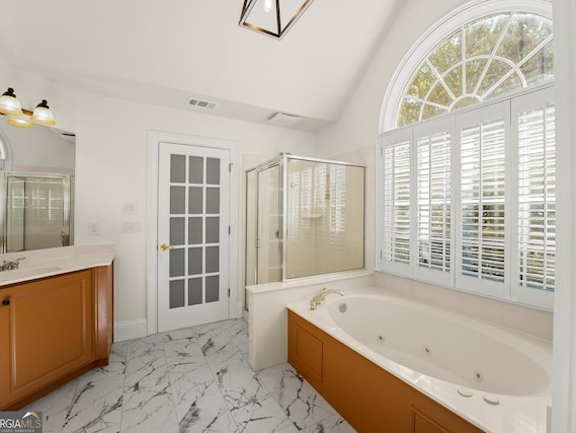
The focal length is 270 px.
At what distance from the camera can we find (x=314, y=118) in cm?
326

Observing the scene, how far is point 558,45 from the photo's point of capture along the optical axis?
64 centimetres

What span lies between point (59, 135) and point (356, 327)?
10.1 feet

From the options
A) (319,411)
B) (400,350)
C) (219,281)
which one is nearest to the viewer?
(319,411)

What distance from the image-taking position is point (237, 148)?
336 centimetres

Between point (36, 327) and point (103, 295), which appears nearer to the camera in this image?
point (36, 327)

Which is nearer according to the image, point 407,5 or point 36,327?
point 36,327

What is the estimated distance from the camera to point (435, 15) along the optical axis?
2.21m

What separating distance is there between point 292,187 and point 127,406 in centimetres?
204

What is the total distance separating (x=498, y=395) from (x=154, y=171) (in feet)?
10.5

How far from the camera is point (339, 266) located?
111 inches

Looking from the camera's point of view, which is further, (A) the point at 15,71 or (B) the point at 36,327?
(A) the point at 15,71

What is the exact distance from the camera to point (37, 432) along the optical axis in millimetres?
1693

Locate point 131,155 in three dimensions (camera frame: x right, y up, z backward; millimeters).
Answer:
(-1579, 616, -2875)

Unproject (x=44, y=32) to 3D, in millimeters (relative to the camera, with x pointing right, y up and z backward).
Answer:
(-1763, 1331, -2093)

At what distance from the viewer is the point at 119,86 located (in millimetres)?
2596

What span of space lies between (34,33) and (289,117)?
218 centimetres

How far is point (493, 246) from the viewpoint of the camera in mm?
1816

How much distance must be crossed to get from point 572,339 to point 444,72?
2.37 meters

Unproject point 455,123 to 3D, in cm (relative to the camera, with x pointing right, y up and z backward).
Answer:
(130, 72, -206)

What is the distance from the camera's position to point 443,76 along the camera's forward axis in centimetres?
230

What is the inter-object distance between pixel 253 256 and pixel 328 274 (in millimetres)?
968

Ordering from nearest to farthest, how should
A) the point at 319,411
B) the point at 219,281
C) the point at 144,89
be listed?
1. the point at 319,411
2. the point at 144,89
3. the point at 219,281
